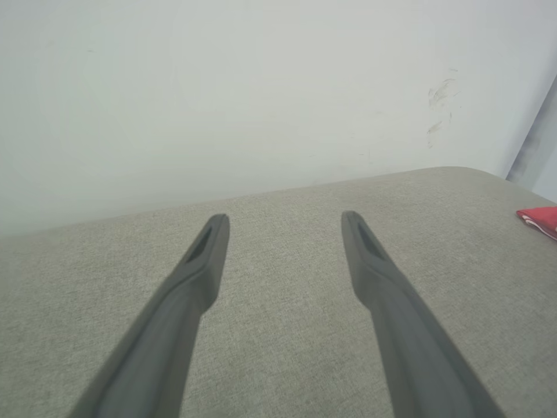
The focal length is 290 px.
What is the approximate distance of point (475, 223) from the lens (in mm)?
356

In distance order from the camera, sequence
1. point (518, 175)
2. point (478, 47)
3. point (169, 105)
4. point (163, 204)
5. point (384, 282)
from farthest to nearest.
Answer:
point (518, 175) > point (478, 47) > point (163, 204) > point (169, 105) > point (384, 282)

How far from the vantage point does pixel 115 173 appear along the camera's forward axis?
49.2cm

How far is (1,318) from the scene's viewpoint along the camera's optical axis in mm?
227

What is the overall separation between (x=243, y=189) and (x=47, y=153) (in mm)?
320

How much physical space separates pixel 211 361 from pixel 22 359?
0.128 meters

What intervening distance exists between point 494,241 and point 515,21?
2.259 feet

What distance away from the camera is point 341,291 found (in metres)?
0.252

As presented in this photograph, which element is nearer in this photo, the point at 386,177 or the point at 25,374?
the point at 25,374

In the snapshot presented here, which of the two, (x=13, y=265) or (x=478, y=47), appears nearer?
(x=13, y=265)

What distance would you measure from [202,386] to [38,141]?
44.3 centimetres

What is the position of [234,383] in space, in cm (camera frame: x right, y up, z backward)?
(-2.9, -11.3, -18.9)

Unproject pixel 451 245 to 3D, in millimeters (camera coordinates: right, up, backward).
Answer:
(196, -42, -311)

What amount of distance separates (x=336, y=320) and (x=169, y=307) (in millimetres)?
186

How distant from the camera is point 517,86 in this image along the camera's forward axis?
0.758 meters

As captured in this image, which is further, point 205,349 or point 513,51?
point 513,51

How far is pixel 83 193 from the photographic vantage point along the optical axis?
48.8cm

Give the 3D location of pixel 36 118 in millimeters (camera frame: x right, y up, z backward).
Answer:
(-344, 130, -413)

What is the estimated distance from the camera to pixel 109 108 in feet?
1.443

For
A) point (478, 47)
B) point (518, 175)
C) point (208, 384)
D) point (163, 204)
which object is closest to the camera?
point (208, 384)

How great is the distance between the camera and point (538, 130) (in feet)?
2.842

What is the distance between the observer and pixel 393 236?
0.322 metres

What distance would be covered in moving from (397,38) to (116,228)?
0.609 m
